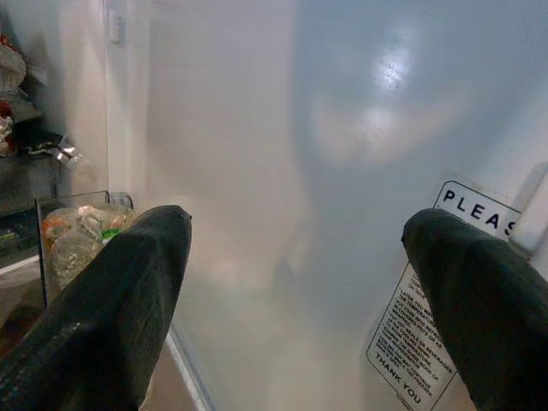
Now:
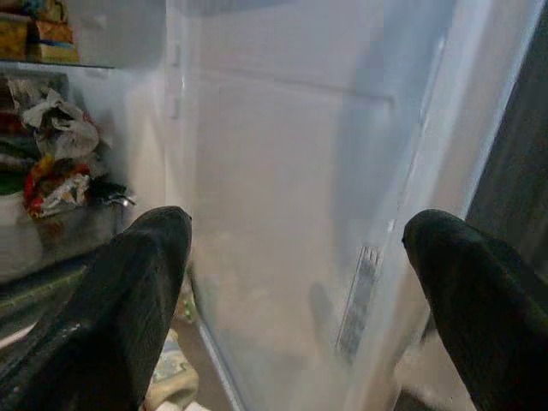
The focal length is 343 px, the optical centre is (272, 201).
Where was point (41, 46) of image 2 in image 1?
out of view
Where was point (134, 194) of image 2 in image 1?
[71, 145]
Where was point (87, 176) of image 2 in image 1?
[9, 118]
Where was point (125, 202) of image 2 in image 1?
[59, 154]
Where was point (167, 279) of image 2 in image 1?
on the gripper
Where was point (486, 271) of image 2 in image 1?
on the gripper
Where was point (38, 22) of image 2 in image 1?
out of view
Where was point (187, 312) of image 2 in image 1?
hidden
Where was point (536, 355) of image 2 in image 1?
on the gripper
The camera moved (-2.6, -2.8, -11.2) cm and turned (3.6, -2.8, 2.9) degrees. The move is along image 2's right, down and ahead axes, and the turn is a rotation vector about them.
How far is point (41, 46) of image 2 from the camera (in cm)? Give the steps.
Same point in image 1: out of view, so can't triangulate
Estimated depth: about 63.8 cm
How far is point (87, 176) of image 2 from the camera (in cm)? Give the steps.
Same point in image 1: (9, 118)
Lens distortion: small
Corrected for the turn = (9, 118) rotated by (-3.6, 2.8, -2.9) degrees = (34, 155)
Shift in x = 34 - 87 = -53 px
Pixels from centre = 34 - 272 = -238 px
Depth = (focal length * move right - pixels from centre * move ahead) / shift = (343 * (-2.6) - (-238) * (-11.2)) / (-53) = (-891.8 - 2665.6) / (-53) = -3557.4 / (-53) = 67.1 cm
